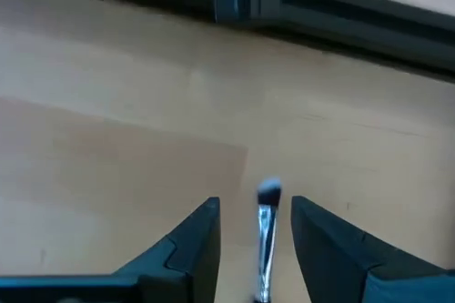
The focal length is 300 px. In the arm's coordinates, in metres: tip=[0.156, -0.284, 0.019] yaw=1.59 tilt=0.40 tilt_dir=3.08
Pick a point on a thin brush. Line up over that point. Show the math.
Thin brush: pixel (264, 245)
Where the gripper would land: (252, 203)
Offset right in the image ≈ 0.006 m
Offset up in the image ≈ -0.021 m
Image right, in the arm's axes = (cos(yaw), sin(yaw)) = (cos(1.59), sin(1.59)) = (-0.019, 1.000)
Image up, in the arm's axes = (-sin(yaw), cos(yaw)) = (-1.000, -0.019)
Move = offset right × image right + offset up × image up = 0.006 × (-0.019, 1.000) + (-0.021) × (-1.000, -0.019) = (0.021, 0.006) m
New position = tip + move = (0.156, -0.284) + (0.021, 0.006) = (0.177, -0.278) m
Length of the move = √(0.021² + 0.006²) = 0.022 m
Lined up to begin with (within 0.02 m)? 0.022 ≥ 0.02, so no
